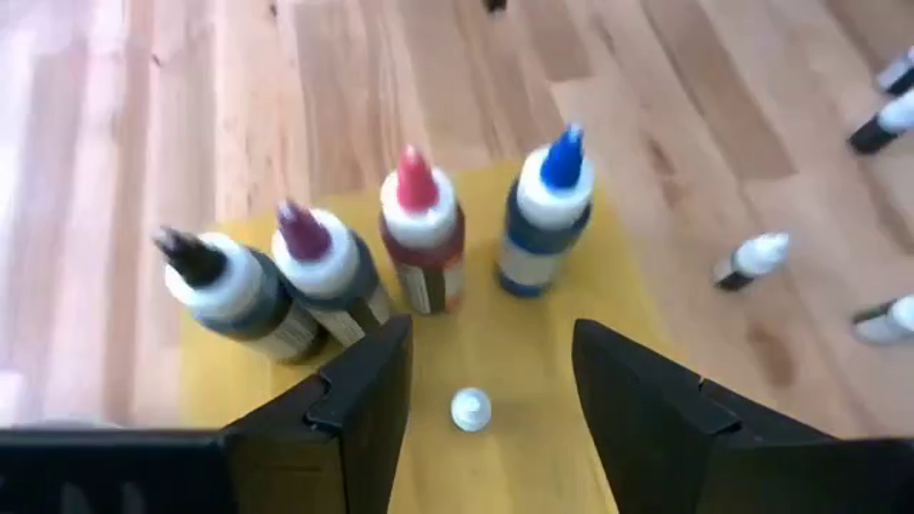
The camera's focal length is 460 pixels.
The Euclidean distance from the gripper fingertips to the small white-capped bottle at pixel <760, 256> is 18 cm.
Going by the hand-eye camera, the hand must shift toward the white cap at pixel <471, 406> down.
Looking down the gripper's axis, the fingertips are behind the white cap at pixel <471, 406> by 6 cm.
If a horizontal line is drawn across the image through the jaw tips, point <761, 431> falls below it.
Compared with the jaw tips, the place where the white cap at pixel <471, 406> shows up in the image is lower.
